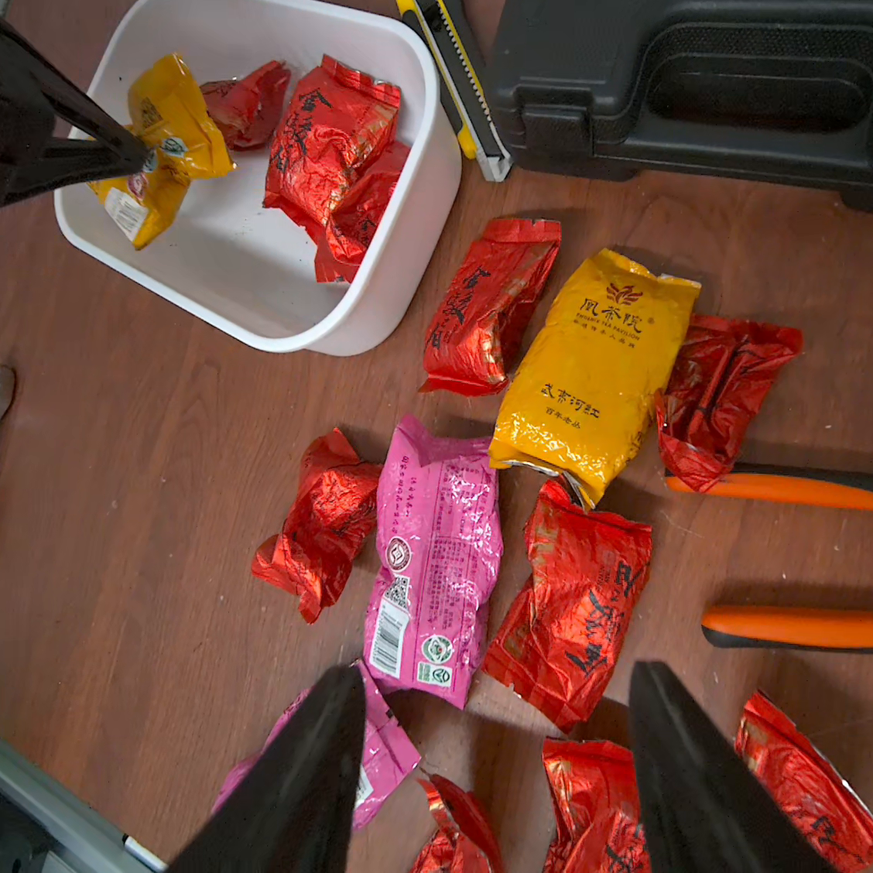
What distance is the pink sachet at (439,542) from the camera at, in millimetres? 241
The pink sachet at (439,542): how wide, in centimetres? 5.6
